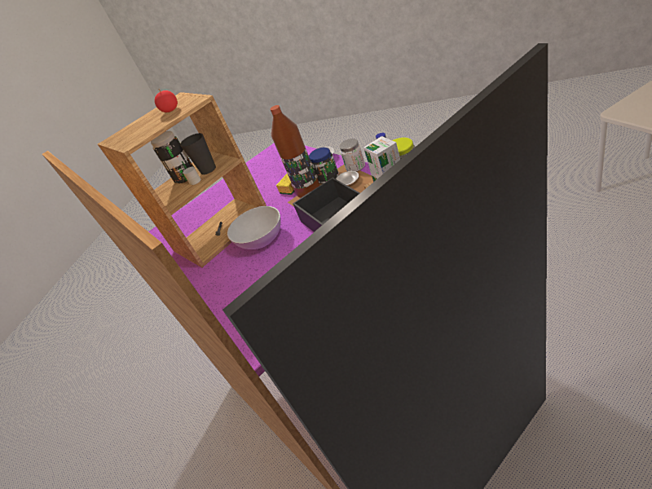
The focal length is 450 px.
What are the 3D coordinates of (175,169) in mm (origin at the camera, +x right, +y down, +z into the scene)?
(-451, -226, 1346)

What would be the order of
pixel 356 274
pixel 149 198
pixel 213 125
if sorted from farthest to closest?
pixel 213 125 → pixel 149 198 → pixel 356 274

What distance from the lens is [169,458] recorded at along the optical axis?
2032 millimetres

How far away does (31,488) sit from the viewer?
84.30 inches

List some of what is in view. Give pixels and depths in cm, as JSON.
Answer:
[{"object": "jar", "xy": [352, 155], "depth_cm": 148.7}, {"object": "bowl", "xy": [255, 227], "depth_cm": 144.7}, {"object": "cylinder", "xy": [191, 175], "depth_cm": 133.3}]

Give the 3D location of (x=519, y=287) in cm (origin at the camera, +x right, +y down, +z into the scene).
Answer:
(51.1, 11.3, 118.3)

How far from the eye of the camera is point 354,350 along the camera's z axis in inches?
30.85

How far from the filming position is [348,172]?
1.521 metres

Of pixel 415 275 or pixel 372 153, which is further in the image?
pixel 372 153

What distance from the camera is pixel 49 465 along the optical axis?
7.246ft

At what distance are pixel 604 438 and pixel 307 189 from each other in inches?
52.89

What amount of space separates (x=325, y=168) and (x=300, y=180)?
0.099 meters

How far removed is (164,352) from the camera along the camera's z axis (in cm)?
255.1

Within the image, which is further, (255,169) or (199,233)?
(255,169)

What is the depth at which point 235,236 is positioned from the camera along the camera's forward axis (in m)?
1.404

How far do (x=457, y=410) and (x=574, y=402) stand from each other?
2.581ft

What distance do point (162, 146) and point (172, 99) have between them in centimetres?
13.9

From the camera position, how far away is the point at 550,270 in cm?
215.5
